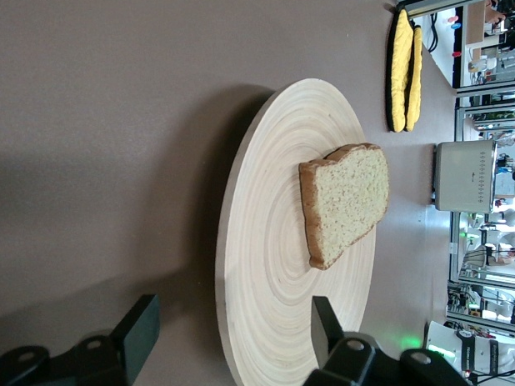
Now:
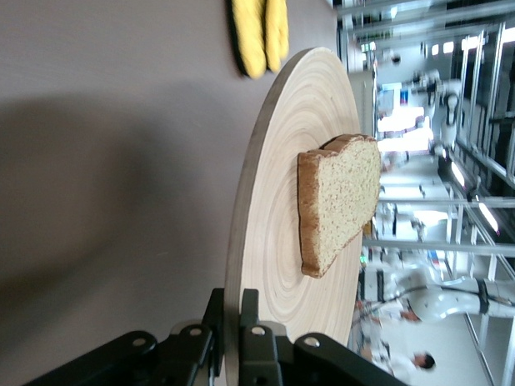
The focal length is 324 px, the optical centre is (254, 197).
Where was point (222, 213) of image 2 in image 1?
hidden
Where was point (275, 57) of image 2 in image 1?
[412, 121]
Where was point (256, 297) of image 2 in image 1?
moved
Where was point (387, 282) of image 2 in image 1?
[504, 354]
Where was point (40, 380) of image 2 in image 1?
on the gripper
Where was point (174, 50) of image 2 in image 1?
[361, 108]
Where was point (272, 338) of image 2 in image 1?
on the gripper
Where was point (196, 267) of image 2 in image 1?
hidden
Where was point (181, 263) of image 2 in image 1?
hidden
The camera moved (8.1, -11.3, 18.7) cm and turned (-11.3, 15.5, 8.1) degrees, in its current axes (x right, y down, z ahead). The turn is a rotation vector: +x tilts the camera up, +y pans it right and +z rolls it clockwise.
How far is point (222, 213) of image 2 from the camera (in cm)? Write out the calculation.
In image 1: hidden, so can't triangulate
Depth by eye ≈ 40.7 cm
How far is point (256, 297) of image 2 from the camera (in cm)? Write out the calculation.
In image 1: it moved, so can't triangulate
Depth by eye ≈ 15.1 cm
